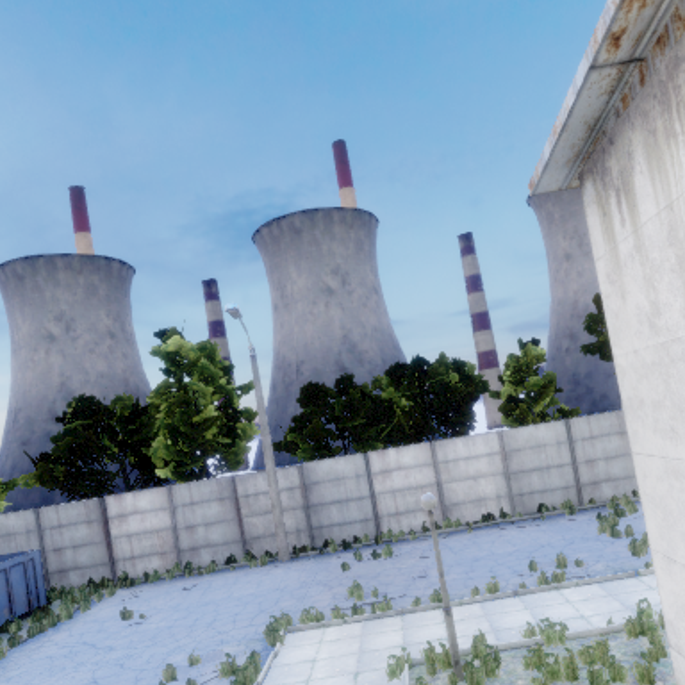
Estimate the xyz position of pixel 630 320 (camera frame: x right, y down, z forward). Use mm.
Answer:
(3709, -253, 7158)

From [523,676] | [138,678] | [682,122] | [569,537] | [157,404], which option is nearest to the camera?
[682,122]

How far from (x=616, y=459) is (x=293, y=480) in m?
13.8

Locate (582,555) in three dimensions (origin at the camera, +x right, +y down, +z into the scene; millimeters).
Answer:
(7217, 6455, 16230)

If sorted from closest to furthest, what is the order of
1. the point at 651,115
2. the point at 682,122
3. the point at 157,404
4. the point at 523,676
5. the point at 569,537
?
the point at 682,122
the point at 651,115
the point at 523,676
the point at 569,537
the point at 157,404

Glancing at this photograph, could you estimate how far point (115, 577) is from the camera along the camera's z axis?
24.5 meters

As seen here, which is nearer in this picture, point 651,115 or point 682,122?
point 682,122

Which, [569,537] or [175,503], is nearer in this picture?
[569,537]

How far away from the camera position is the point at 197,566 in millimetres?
24285

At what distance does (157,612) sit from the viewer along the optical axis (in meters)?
18.5

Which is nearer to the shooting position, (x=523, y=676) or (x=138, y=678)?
(x=523, y=676)

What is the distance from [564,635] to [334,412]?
18.0m

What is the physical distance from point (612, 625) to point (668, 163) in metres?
9.25

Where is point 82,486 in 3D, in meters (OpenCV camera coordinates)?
(-12.97, 7.39, 29.01)

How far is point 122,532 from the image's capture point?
24.8m

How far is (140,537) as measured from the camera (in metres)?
24.7

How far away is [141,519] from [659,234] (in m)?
24.0

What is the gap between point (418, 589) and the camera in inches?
624

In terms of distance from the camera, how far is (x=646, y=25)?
559 cm

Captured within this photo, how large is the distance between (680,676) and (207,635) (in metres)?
12.1

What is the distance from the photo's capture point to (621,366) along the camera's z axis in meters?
7.61

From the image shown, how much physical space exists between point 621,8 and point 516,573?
14425mm

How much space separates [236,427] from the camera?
27.4 meters
